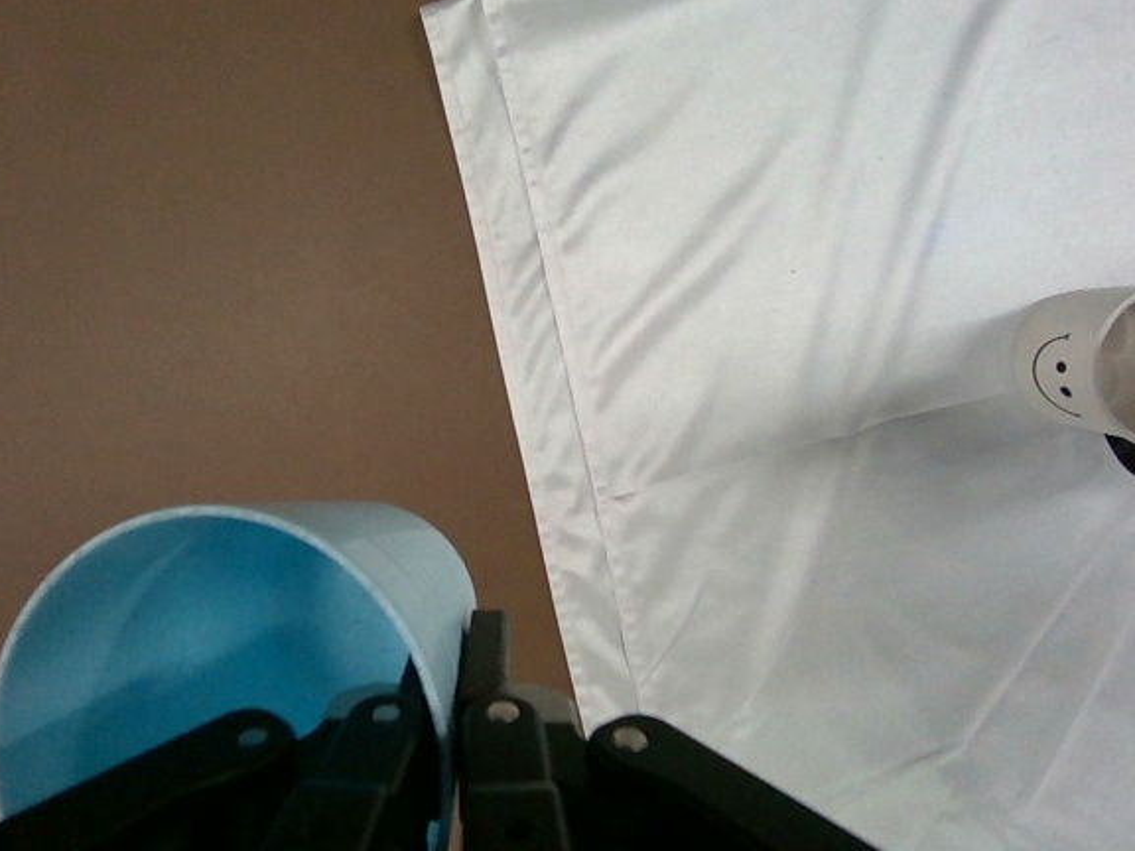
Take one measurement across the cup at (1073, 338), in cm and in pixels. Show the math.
Actual size ≈ 7.9 cm
Edge pixels: (1073, 292), (1073, 424)
Apparent size = 424 - 292 = 132 px
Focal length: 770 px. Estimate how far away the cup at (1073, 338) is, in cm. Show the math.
Depth = focal length · actual size / apparent size = 770 · 7.9 / 132 = 46.1 cm
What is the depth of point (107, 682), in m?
0.149
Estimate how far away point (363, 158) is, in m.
0.520
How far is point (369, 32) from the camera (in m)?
0.511
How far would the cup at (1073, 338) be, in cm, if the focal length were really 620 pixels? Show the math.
Depth = focal length · actual size / apparent size = 620 · 7.9 / 132 = 37.1 cm
